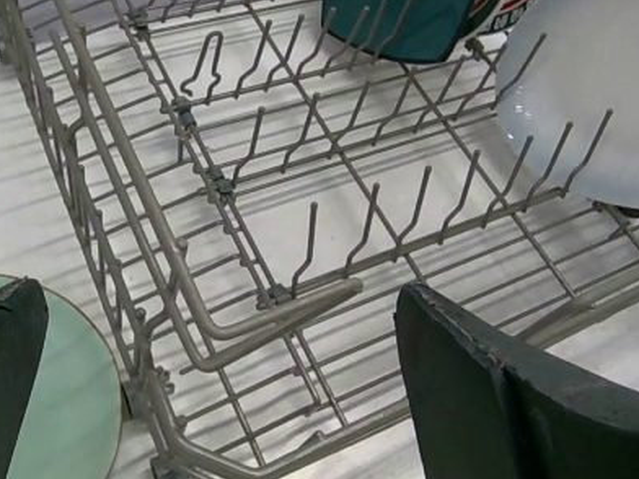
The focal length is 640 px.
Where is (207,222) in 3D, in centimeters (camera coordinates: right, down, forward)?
(-8.9, -1.4, 50.0)

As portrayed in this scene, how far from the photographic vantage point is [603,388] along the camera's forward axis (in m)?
0.090

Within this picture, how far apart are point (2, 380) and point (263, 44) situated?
486 millimetres

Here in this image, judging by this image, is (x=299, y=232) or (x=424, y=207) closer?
(x=299, y=232)

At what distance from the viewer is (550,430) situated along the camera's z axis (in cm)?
7.9

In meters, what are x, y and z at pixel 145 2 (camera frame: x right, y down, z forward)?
(-0.164, -0.225, 0.586)

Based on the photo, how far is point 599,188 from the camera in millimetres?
546

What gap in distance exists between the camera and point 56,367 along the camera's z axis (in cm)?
42.0

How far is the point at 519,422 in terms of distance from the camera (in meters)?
0.087

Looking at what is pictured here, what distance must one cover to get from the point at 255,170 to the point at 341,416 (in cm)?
21.2

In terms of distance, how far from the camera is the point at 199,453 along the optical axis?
27.8 centimetres

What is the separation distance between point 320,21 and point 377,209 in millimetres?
221

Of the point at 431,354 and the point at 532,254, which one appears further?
the point at 532,254

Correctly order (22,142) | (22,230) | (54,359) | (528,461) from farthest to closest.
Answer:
(22,142) > (22,230) > (54,359) > (528,461)

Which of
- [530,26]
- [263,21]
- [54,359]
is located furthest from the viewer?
[263,21]

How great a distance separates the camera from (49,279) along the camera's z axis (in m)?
0.452

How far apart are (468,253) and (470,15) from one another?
0.634 feet

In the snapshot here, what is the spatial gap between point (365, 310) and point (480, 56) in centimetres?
30.0

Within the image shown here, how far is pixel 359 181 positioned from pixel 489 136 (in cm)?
15.1

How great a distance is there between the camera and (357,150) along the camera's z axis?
0.577 meters

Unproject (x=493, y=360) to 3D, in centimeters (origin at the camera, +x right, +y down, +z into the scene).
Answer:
(2.5, 1.8, 9.8)

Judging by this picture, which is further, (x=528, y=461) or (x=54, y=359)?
(x=54, y=359)

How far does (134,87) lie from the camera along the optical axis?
0.544 m
